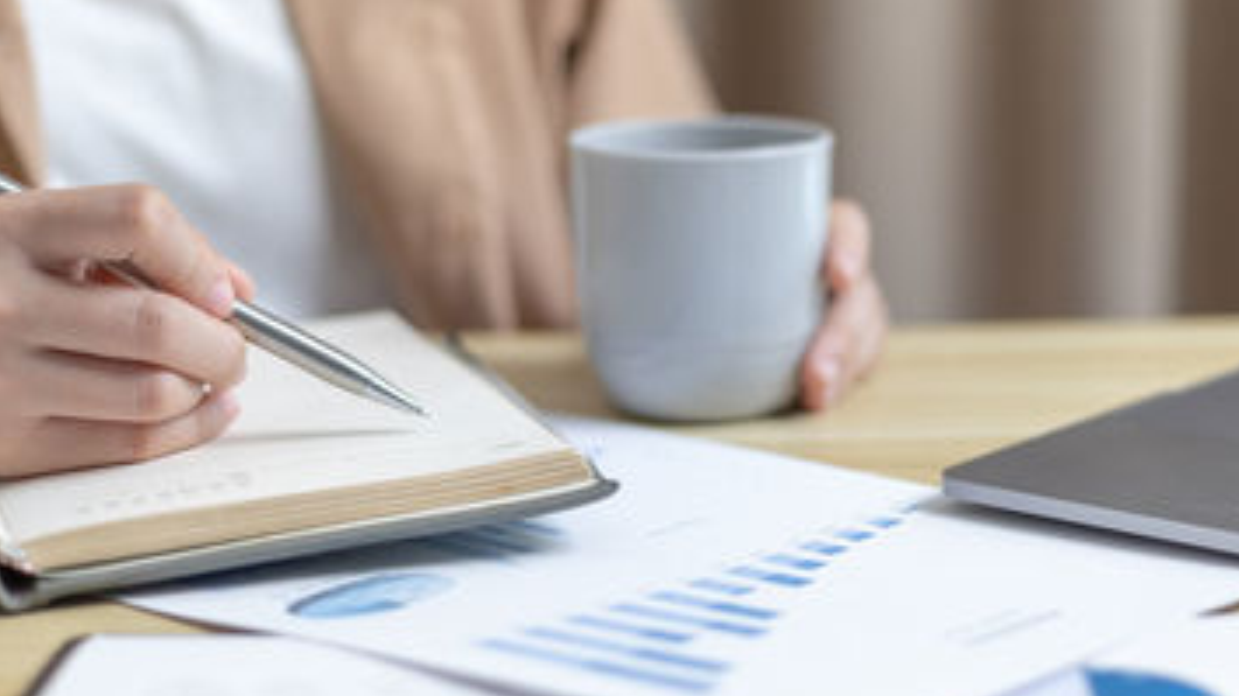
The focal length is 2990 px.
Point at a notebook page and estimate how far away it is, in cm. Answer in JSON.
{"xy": [302, 442], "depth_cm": 84.8}
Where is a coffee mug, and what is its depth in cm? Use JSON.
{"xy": [701, 260], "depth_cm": 94.6}
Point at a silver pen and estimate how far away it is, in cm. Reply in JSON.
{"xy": [267, 330], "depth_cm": 86.1}
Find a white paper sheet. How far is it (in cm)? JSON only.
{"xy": [740, 599], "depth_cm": 76.7}
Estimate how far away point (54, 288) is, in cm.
83.7
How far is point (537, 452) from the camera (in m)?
0.82
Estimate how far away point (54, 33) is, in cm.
115.3
